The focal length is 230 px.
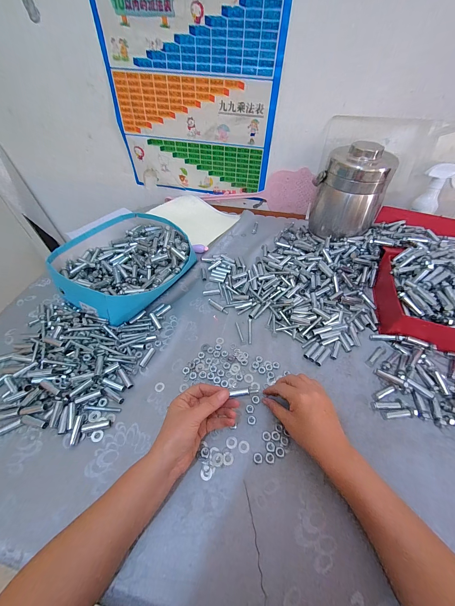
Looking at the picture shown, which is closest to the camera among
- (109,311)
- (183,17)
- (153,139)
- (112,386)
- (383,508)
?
(383,508)

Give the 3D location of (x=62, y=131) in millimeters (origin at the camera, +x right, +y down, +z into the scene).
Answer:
(-568, -588, 791)

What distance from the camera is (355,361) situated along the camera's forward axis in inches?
16.85

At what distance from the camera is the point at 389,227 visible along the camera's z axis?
0.61 metres

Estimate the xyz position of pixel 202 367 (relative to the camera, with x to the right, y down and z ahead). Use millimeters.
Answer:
(-46, 117, 420)

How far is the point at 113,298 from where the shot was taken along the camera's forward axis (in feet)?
1.43

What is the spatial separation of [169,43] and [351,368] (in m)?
0.84

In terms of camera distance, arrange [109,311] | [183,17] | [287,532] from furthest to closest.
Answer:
[183,17] > [109,311] > [287,532]

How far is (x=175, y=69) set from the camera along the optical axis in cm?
58.6

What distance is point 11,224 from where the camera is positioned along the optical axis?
3.272 ft

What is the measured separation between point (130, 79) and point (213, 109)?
237mm

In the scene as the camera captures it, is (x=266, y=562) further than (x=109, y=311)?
No

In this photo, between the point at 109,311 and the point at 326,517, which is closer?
the point at 326,517

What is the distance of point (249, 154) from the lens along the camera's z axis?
0.69 meters

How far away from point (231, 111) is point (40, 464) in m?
0.85

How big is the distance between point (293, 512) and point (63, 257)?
632mm

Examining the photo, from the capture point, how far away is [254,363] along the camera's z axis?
0.42 m

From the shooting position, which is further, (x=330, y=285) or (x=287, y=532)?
(x=330, y=285)

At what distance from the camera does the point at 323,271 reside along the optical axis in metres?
0.55

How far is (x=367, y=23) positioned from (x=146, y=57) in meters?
0.51

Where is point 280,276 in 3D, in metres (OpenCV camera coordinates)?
(0.123, -0.061, 0.537)

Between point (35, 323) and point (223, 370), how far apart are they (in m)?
0.41

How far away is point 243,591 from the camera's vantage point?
0.25 m
